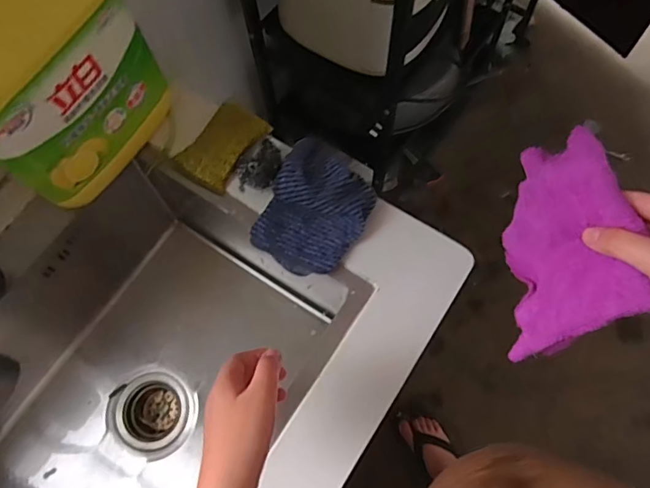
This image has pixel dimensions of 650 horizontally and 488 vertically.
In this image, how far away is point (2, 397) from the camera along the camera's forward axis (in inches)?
16.69

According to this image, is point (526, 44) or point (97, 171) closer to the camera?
point (97, 171)

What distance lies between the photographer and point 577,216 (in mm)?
385

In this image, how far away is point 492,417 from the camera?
117.9 cm

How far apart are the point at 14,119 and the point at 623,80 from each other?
1602 millimetres

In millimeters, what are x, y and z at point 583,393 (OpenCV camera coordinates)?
(646, 375, 1231)

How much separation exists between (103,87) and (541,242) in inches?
18.70

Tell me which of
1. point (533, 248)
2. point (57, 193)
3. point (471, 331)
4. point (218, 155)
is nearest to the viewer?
point (533, 248)

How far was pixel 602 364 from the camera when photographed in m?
1.205

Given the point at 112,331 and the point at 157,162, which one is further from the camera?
the point at 112,331

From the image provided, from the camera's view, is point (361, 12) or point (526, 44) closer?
point (361, 12)

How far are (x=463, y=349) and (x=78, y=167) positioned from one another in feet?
3.225

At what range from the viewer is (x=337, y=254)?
0.581 meters

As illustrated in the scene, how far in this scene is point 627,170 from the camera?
1523 mm

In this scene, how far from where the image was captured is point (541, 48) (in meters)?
1.496

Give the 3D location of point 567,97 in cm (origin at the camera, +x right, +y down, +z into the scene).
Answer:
(76.6, -46.2, 155.5)

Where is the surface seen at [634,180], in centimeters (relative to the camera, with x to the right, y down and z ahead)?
(95.4, -19.6, 151.9)

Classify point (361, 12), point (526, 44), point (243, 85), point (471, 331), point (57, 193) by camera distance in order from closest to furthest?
point (57, 193)
point (361, 12)
point (243, 85)
point (471, 331)
point (526, 44)

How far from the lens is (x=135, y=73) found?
56.9 centimetres

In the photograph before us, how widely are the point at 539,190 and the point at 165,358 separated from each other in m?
0.582

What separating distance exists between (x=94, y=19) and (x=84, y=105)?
3.41 inches

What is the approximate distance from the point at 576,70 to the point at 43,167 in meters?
1.510

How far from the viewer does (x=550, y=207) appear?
0.411 m
